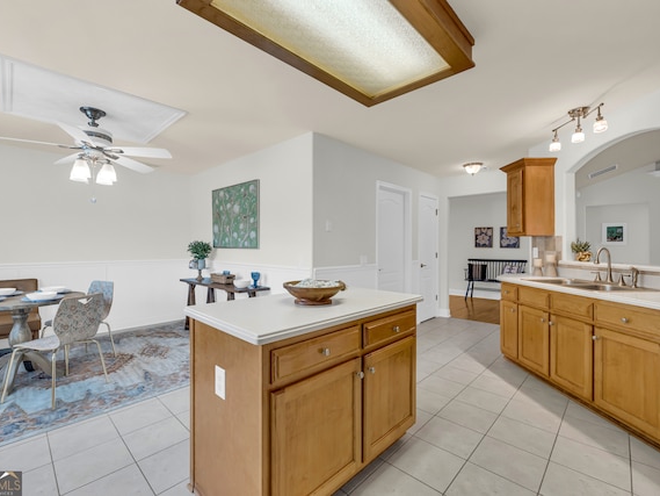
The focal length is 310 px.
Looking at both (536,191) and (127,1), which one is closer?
(127,1)

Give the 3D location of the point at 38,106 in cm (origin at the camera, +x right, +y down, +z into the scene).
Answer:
(-239, -116, 243)

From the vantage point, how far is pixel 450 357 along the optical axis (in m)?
3.52

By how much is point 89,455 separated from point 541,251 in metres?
4.45

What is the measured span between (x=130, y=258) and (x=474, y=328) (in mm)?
5344

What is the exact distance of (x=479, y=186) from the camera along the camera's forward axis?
5.11 metres

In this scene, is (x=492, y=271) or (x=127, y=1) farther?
(x=492, y=271)

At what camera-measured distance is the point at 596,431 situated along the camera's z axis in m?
2.14

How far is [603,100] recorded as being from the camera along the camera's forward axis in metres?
2.57

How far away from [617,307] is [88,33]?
3.67 m

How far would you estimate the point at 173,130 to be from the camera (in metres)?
3.10

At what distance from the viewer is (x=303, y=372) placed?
1.29 m

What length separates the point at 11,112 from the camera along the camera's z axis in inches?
99.3

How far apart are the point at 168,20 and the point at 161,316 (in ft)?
14.4

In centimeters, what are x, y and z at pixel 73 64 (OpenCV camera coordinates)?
(-166, -118, 192)

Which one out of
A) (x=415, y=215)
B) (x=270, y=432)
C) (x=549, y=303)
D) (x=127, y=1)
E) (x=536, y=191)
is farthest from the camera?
(x=415, y=215)

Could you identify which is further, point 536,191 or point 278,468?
point 536,191

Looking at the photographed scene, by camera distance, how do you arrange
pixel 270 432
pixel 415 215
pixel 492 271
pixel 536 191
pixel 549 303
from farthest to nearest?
pixel 492 271 > pixel 415 215 > pixel 536 191 > pixel 549 303 > pixel 270 432

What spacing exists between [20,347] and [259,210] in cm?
253

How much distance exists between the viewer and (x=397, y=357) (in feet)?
5.89

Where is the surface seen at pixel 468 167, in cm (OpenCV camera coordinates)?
(192, -112, 438)

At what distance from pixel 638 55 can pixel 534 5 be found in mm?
1002

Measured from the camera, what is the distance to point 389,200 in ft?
14.5
